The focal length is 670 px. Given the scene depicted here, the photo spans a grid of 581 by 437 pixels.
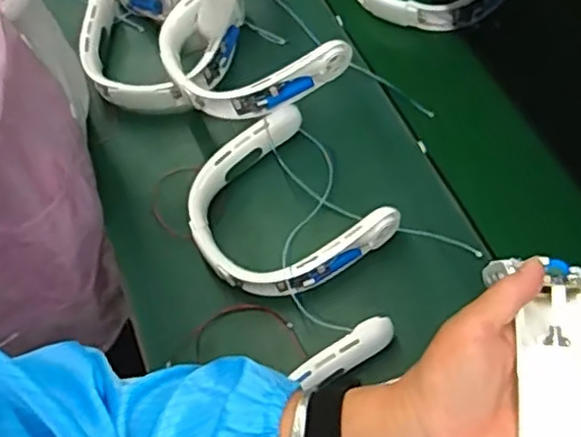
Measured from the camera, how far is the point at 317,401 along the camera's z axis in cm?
40.0

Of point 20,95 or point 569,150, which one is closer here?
point 20,95

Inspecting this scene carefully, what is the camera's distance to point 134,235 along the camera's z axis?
2.985 feet

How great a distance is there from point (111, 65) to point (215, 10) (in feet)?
0.706

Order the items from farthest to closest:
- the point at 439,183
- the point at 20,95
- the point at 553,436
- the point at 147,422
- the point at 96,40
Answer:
the point at 96,40 → the point at 439,183 → the point at 20,95 → the point at 147,422 → the point at 553,436

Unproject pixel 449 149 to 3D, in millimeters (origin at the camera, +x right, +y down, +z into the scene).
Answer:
(228, -99, 948)

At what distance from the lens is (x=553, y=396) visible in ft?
1.174

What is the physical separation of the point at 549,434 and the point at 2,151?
0.548m

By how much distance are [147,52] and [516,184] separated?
0.567 m

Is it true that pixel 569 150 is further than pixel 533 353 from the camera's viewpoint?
Yes

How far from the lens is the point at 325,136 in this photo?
89.2 cm

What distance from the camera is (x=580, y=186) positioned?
86.9 centimetres

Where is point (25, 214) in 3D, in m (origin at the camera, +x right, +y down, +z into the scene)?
(-0.269, -0.005, 0.698)

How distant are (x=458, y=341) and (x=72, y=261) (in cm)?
52.9

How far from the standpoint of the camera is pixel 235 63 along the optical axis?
1.014 m

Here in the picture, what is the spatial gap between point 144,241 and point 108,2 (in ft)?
1.222

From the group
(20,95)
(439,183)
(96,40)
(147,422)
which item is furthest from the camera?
(96,40)

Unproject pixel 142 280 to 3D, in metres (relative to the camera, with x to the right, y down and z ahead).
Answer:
(-0.195, 0.082, 0.907)

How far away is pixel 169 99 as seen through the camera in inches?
35.85

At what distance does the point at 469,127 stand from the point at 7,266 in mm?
621

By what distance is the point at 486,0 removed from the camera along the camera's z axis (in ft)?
3.012

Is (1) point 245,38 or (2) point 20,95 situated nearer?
(2) point 20,95

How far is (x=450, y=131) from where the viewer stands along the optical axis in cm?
94.9
